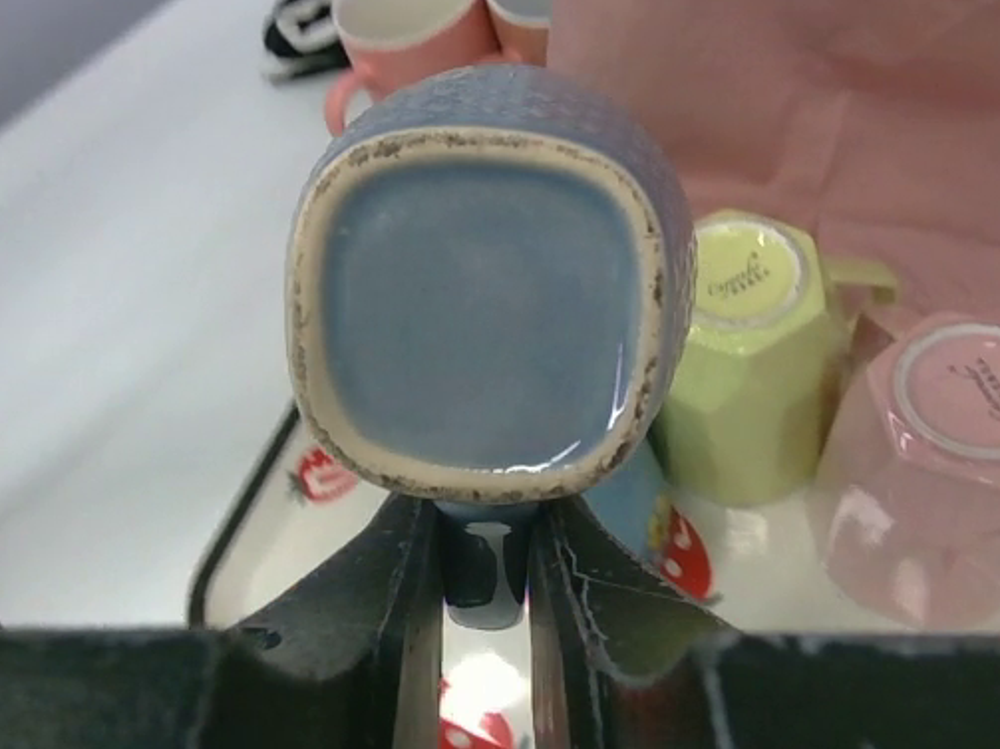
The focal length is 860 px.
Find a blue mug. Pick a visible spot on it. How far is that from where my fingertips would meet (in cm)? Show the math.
Where the fingertips would meet: at (487, 475), depth ~ 15.0 cm
Blue mug: at (492, 267), depth ~ 9.5 cm
Forward = object depth - fingertip depth = 9.5 - 15.0 = -5.5 cm
Right of the fingertips ~ 0.1 cm
Down from the fingertips ~ -2.9 cm
Distance = sqrt(forward**2 + right**2 + down**2) = sqrt((-5.5)**2 + 0.1**2 + (-2.9)**2) = 6.2 cm
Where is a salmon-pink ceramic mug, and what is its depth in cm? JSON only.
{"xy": [967, 436], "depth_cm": 25.0}
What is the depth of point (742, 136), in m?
0.40
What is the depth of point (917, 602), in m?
0.32
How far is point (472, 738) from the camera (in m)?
0.34
